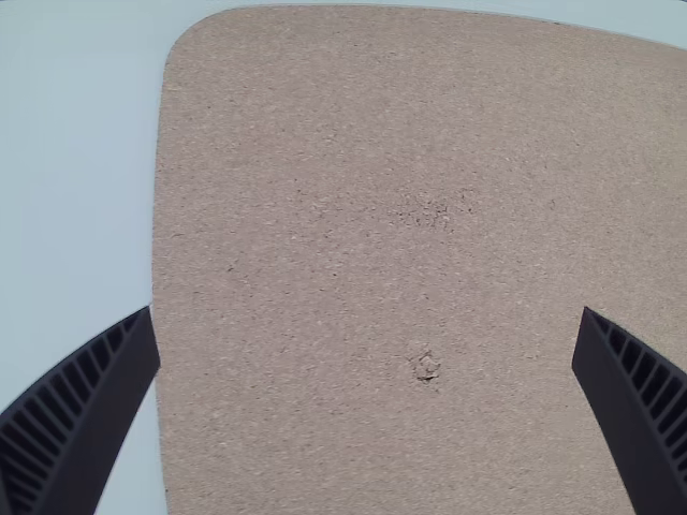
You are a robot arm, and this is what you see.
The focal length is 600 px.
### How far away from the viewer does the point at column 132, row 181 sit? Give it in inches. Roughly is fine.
The camera is 10 inches from the point at column 132, row 181.

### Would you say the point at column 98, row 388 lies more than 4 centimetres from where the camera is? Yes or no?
yes

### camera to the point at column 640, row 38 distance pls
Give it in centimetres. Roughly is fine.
It's 31 centimetres away.

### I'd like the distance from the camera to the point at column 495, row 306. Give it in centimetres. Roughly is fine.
It's roughly 27 centimetres from the lens.

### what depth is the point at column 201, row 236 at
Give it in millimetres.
Maybe 257 millimetres.

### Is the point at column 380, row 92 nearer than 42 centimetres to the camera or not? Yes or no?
yes

